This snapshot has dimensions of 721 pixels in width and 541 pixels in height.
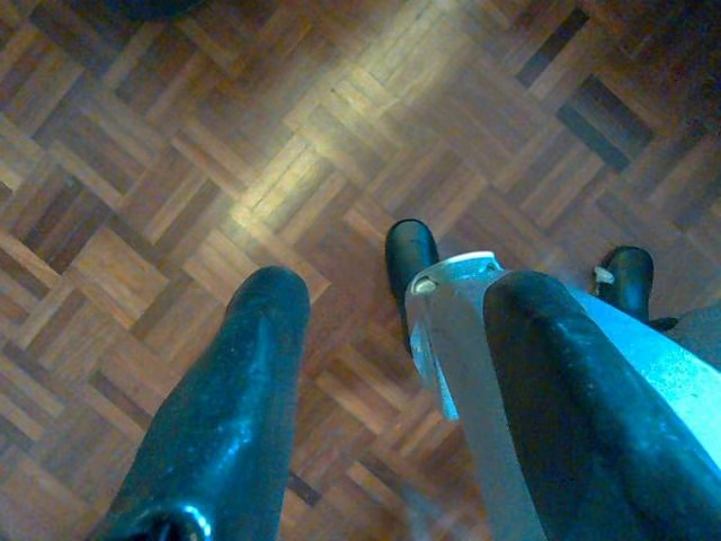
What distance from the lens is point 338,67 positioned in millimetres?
620

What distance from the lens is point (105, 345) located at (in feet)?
2.17

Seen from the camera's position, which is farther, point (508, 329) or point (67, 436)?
point (67, 436)

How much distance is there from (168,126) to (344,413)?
0.48 meters

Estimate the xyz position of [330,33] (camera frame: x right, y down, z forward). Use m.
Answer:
(-0.043, -0.325, 0.617)

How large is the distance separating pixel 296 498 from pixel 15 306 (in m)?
0.50

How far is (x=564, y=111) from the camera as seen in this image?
2.042 feet

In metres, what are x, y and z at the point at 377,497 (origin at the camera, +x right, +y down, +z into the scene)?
(0.024, 0.338, 0.677)

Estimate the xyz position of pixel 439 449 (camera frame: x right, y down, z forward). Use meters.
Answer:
(0.115, 0.263, 0.670)

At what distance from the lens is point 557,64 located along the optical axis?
0.62m

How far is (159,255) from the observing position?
2.126 feet

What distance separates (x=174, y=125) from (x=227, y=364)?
653 mm

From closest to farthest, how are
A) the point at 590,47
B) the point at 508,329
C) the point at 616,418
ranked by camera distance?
the point at 616,418 < the point at 508,329 < the point at 590,47

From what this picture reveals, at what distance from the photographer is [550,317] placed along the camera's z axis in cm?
7.7

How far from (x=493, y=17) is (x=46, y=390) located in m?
0.83

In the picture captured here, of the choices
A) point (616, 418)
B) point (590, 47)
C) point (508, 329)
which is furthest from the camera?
point (590, 47)

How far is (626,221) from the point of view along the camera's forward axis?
636mm

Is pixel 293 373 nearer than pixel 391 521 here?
Yes

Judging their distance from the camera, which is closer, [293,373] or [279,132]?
[293,373]

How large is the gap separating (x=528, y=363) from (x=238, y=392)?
0.05 meters

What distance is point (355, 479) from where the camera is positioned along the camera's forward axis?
2.212ft

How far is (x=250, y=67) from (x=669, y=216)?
0.62 m

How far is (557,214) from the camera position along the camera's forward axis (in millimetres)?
636
